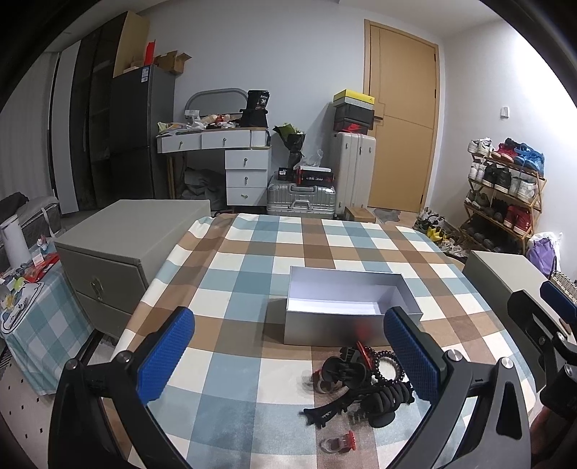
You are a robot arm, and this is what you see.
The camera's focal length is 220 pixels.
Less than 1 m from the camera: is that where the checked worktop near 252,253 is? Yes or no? yes
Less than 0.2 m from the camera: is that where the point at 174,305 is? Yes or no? no
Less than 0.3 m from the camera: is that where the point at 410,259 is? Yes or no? no
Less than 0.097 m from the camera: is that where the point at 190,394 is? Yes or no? no
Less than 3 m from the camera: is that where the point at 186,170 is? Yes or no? yes
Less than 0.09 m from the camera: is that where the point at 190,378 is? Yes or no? no
